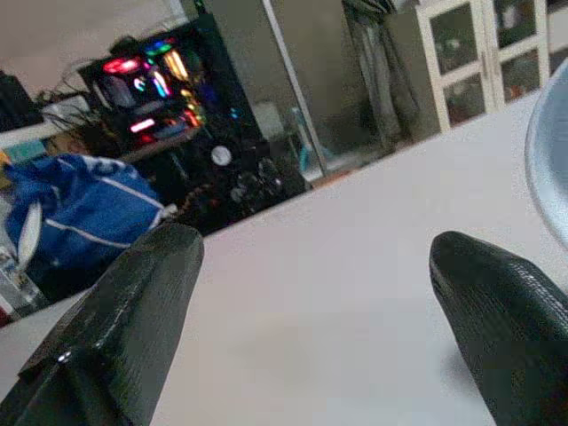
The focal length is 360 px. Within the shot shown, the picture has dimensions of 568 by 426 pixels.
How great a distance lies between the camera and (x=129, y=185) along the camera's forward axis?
77.9 cm

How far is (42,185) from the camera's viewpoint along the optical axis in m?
0.72

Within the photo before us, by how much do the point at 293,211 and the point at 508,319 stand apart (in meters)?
0.52

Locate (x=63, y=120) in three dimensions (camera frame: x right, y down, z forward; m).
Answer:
(-0.673, -0.270, 1.070)

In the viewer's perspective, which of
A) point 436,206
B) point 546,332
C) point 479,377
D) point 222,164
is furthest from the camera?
point 222,164

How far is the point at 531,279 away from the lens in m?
0.07

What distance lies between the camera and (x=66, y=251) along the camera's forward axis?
2.332 feet

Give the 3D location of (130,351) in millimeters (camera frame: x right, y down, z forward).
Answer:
(-28, 25, 63)

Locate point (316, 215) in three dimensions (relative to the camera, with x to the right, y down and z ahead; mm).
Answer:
(40, 6, 538)

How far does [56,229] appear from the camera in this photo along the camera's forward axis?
2.281 ft

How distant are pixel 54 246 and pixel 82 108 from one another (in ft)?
2.05

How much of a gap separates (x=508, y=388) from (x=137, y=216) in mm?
768

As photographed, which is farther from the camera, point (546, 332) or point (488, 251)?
point (488, 251)

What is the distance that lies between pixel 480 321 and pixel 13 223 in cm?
85.7

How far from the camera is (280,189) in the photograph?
2.681 ft

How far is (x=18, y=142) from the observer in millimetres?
823

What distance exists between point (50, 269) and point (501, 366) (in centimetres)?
83.7

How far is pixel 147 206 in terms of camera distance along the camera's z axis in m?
0.76

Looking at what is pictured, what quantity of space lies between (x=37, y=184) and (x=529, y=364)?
85.1cm

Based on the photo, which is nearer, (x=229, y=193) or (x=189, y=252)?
(x=189, y=252)

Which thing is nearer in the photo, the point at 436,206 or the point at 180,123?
the point at 436,206

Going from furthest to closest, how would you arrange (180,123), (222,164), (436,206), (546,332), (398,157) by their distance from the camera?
(180,123) > (222,164) > (398,157) > (436,206) > (546,332)

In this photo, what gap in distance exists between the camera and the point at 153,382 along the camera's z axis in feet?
0.24
